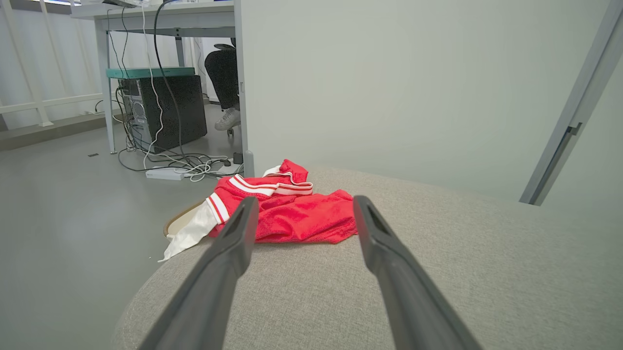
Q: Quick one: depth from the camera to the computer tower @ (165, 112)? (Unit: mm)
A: It's roughly 1521 millimetres from the lens.
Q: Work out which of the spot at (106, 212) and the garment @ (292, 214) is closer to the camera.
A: That's the garment @ (292, 214).
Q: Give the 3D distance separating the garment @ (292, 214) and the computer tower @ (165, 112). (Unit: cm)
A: It's about 158.5 centimetres.
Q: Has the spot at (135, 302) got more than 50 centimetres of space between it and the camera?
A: No.
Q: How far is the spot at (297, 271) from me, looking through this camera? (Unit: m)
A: Depth: 0.279 metres.
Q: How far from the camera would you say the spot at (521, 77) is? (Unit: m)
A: 0.599 metres from the camera.
